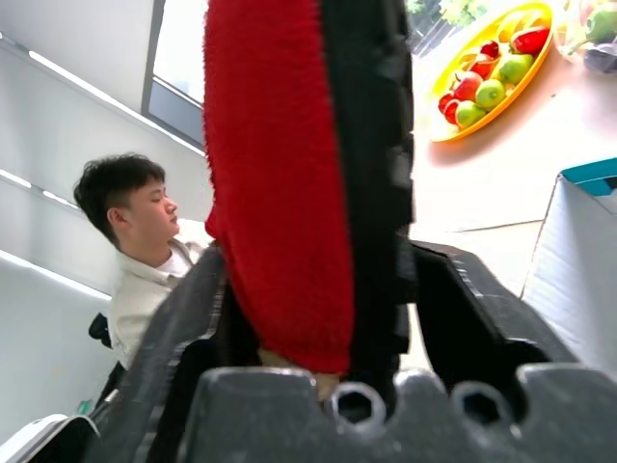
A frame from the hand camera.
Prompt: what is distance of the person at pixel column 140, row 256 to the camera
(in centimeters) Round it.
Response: about 92 cm

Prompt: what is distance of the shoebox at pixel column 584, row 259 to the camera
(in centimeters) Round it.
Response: about 20 cm

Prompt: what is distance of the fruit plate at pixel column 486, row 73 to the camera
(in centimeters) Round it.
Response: about 45 cm

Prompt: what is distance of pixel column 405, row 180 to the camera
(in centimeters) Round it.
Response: about 6 cm

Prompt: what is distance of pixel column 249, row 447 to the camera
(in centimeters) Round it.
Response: about 5 cm

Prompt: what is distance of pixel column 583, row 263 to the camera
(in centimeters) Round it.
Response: about 20 cm

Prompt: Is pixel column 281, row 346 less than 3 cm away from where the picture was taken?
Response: no

